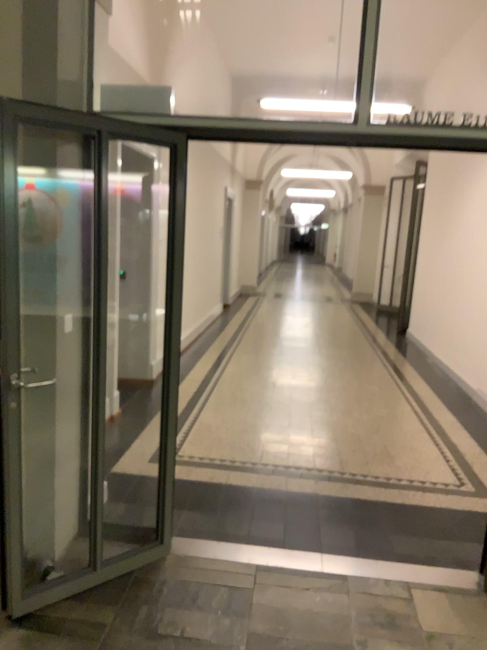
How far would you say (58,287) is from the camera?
2498 mm

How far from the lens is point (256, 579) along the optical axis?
2.65m

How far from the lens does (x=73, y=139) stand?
241cm

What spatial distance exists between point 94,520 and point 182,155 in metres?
1.73

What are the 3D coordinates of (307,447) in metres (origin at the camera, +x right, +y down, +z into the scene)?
(0.51, 1.02, 4.30)

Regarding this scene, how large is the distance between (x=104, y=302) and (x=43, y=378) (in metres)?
0.49

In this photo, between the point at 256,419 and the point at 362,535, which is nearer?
the point at 362,535

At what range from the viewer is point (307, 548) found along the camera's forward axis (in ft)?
9.59

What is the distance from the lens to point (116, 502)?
3.20 metres

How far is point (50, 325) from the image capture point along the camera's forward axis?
2502 millimetres

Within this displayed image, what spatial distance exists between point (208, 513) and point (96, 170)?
205 cm

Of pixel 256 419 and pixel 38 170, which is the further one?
pixel 256 419

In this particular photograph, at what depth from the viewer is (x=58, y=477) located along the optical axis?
2672 millimetres

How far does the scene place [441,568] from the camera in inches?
110

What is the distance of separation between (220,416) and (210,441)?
53 centimetres

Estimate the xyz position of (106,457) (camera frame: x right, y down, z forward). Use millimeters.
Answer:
(-829, 847, 3322)

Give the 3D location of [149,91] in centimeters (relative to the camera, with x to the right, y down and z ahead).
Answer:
(-48, -116, 280)

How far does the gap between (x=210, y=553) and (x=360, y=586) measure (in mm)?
763

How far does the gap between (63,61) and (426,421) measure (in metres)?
4.04

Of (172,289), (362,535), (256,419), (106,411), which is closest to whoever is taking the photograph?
(106,411)

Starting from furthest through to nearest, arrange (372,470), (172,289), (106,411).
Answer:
(372,470) > (172,289) > (106,411)

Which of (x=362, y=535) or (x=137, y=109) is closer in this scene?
(x=137, y=109)

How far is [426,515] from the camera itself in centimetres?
334
